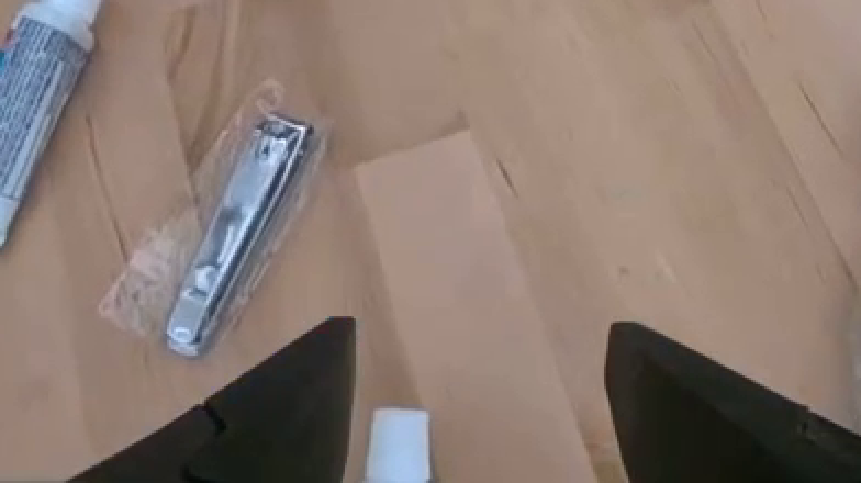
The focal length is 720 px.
**Question:** Give the coordinates of the toothpaste tube relative to where the fingertips meet when the gripper is closed, in inches, camera axes x right, y down, z forward.
**Answer:** (-5.8, -2.2, 4.7)

**Question:** how far away is the wrapped nail clipper from the gripper's fingertips in x, y and z? use inches and camera axes x right, y down, z forward, measuring from the fingertips.
**Answer:** (-2.9, -0.7, 4.3)

